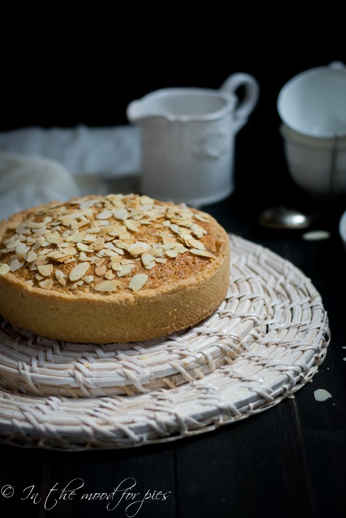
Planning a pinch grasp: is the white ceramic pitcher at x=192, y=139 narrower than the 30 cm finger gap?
Yes
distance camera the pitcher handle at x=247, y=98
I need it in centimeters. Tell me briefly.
The pitcher handle at x=247, y=98 has a depth from the camera of 92.9 cm.
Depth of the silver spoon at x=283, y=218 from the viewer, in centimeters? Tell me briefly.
The camera is separated from the silver spoon at x=283, y=218 by 83.0 cm.
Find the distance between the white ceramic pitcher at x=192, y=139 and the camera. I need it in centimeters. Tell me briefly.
The distance between the lens and the white ceramic pitcher at x=192, y=139 is 85.5 cm.
